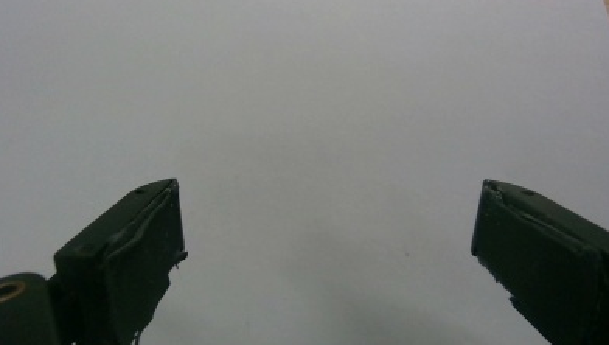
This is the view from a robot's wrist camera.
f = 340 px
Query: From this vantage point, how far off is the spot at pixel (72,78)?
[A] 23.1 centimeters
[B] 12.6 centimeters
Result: A
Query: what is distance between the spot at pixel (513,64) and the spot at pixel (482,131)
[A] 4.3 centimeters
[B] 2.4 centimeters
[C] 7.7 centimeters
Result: C
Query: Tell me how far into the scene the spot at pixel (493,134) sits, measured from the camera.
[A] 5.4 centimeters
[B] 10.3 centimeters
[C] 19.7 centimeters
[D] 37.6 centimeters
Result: C
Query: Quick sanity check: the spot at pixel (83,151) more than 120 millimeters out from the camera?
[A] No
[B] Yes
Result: B
